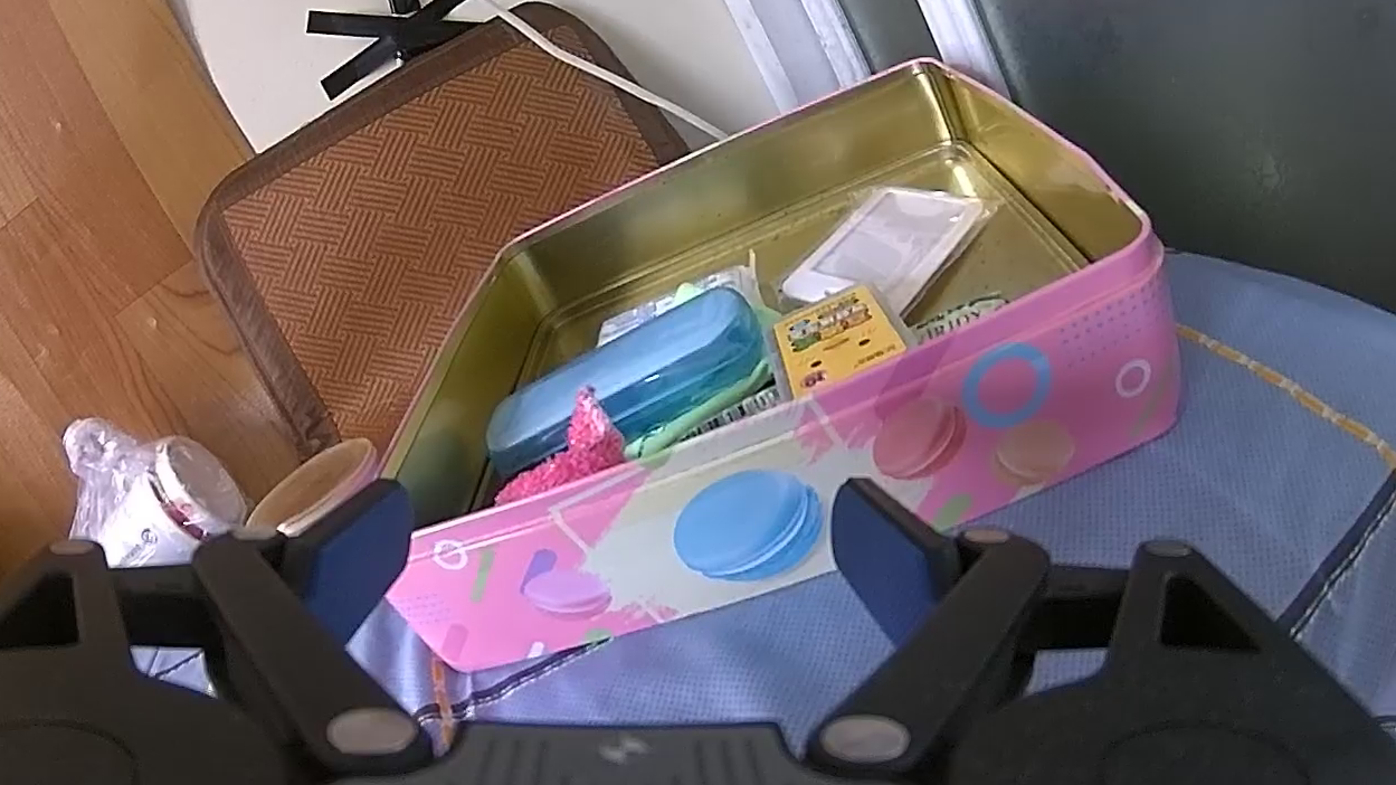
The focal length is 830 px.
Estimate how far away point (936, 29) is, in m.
0.469
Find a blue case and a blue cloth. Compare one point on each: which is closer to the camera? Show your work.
Blue case: pixel (647, 377), depth ≈ 36.3 cm
Blue cloth: pixel (1299, 508), depth ≈ 17.2 cm
Compare the depths: 17.2 < 36.3
Closer to the camera: blue cloth
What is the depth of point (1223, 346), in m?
0.237
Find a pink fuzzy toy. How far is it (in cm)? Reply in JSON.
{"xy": [591, 443], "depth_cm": 28.6}
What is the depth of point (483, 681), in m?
0.282
